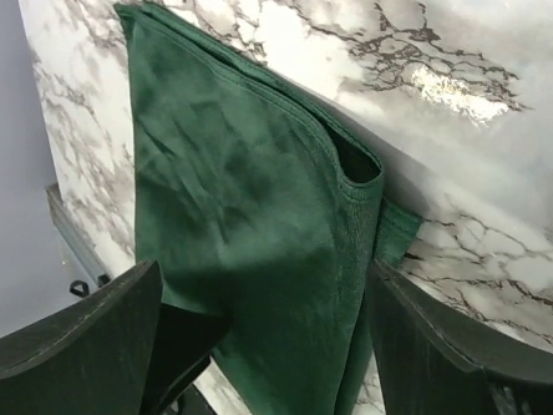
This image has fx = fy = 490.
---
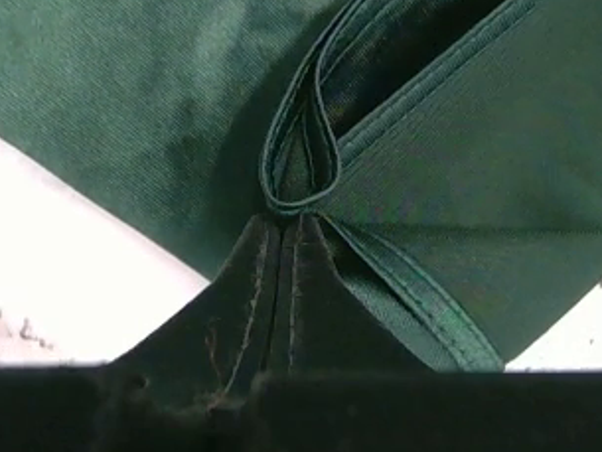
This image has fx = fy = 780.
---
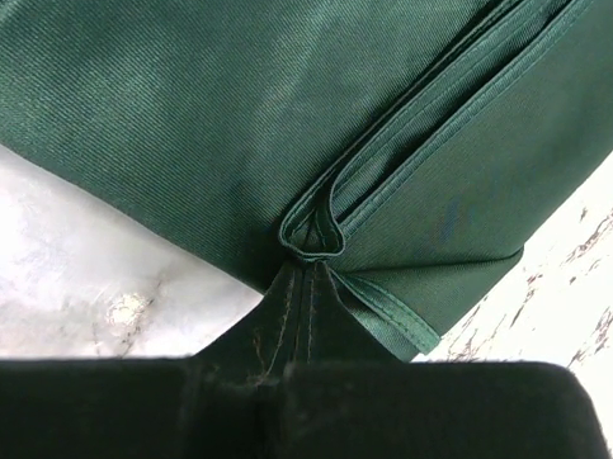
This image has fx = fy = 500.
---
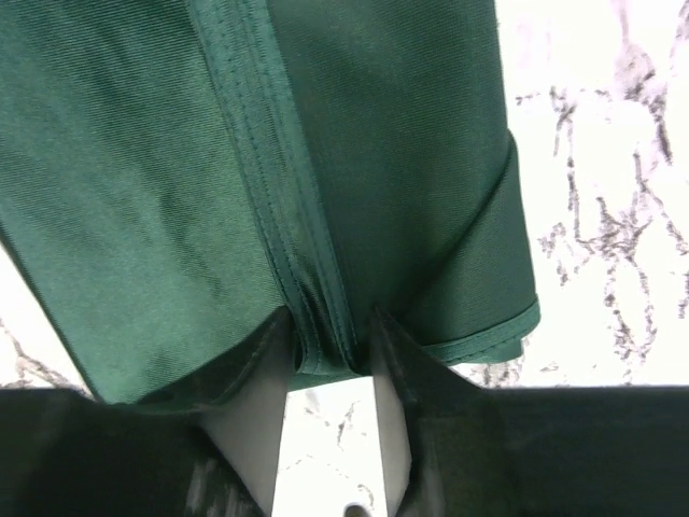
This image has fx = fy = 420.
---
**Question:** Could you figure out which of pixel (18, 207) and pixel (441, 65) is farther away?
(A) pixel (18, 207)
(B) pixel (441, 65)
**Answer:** A

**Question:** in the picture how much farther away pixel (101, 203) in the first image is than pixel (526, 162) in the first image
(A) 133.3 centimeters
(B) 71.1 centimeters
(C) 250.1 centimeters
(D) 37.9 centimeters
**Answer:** D

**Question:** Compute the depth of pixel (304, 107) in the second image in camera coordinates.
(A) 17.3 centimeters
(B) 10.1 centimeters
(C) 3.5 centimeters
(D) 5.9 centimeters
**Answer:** A

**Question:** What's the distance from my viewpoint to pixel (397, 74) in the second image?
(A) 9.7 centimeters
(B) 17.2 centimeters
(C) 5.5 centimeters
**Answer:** B

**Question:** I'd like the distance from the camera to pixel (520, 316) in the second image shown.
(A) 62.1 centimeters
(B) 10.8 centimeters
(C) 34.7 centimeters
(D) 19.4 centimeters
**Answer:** D

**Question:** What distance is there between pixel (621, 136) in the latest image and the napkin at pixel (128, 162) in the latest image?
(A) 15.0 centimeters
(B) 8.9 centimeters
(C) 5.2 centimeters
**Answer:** A

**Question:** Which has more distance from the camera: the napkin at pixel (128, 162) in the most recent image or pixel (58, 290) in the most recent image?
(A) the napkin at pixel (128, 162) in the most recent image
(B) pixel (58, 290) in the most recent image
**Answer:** B

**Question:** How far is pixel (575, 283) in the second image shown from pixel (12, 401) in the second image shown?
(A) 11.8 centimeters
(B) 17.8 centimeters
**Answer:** B

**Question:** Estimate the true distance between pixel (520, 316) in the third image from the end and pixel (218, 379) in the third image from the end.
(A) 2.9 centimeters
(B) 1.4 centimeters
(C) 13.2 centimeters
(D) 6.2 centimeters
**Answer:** C

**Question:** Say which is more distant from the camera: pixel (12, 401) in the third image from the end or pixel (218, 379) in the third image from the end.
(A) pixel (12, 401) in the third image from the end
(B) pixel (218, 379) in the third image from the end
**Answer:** B

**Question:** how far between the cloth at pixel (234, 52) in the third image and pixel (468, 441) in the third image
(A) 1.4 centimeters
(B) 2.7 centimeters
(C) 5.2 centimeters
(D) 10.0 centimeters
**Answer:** D

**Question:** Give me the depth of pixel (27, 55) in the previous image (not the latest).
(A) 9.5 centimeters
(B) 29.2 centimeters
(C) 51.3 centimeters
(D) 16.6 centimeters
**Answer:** A

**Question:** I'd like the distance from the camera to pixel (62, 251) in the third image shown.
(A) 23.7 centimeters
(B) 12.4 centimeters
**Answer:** B

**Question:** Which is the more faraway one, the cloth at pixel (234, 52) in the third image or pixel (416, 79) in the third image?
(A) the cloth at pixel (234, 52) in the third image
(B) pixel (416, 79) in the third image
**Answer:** B

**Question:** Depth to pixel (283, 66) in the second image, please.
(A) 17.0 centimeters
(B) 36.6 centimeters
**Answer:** A

